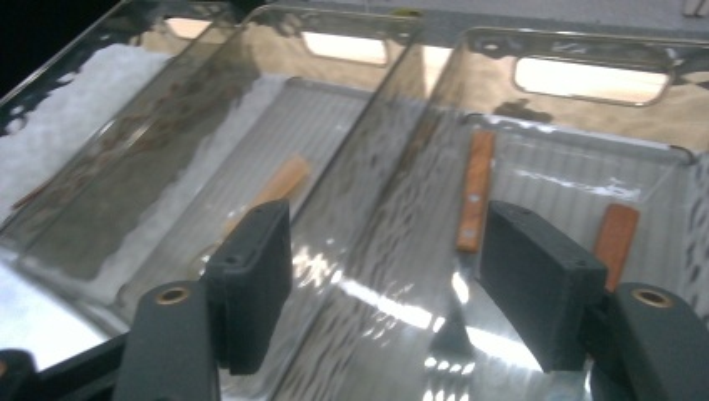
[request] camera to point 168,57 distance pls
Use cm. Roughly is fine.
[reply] 44 cm
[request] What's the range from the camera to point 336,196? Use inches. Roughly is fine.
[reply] 8 in
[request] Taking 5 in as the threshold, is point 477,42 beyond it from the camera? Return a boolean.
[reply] True
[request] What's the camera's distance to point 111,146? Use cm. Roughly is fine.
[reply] 27 cm
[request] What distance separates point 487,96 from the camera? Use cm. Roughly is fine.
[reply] 28 cm
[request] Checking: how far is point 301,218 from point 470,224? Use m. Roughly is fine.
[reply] 0.11 m
